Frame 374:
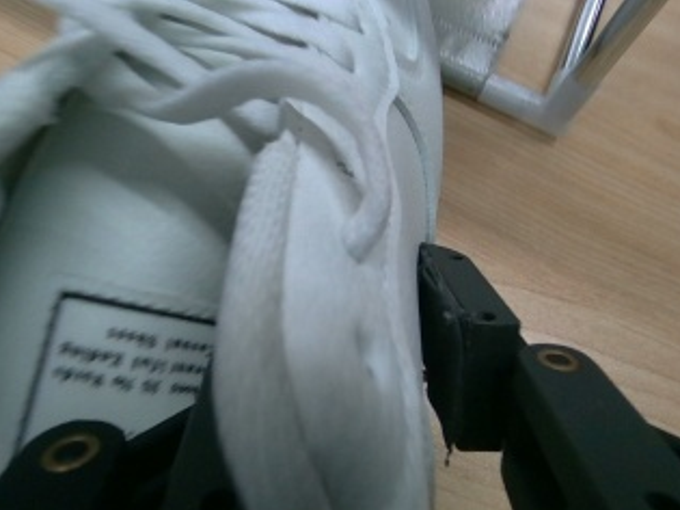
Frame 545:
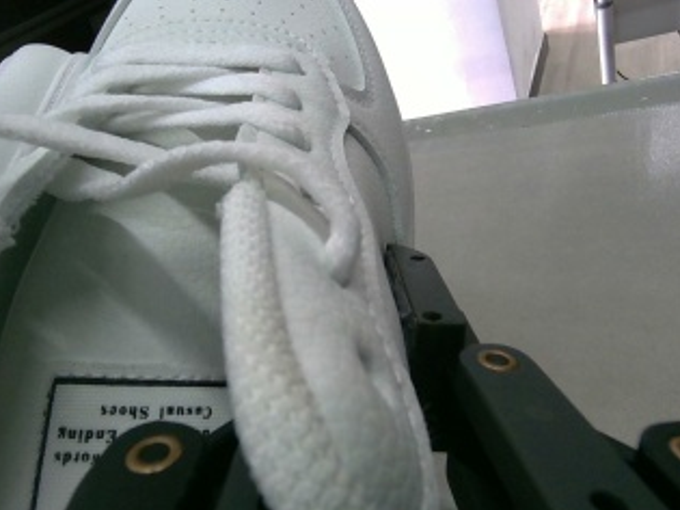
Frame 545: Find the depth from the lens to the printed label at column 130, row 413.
89 mm
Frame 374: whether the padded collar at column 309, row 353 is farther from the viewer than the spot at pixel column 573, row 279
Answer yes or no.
no
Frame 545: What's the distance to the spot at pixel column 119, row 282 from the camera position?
96 mm
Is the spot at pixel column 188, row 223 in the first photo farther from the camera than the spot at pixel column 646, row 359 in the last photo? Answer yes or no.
no
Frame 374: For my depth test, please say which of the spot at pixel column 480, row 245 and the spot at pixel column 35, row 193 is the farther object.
the spot at pixel column 480, row 245
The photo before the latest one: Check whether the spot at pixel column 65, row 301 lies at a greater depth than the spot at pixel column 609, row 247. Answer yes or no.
no
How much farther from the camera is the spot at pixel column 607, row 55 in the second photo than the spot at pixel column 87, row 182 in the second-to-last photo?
1397 mm
